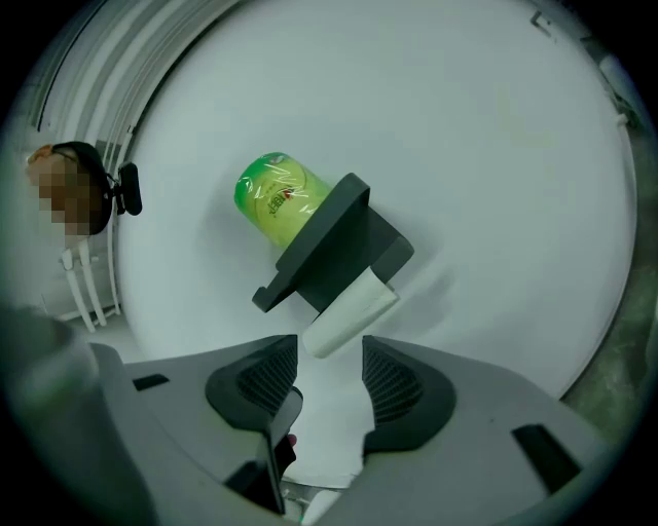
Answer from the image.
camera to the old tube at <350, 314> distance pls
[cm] 13.7 cm.
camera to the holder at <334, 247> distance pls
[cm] 22.6 cm.
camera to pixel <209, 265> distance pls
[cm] 29.3 cm.
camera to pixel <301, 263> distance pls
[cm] 14.3 cm.
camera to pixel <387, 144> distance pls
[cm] 18.8 cm.
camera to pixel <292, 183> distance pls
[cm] 14.6 cm.
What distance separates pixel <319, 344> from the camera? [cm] 14.5 cm.
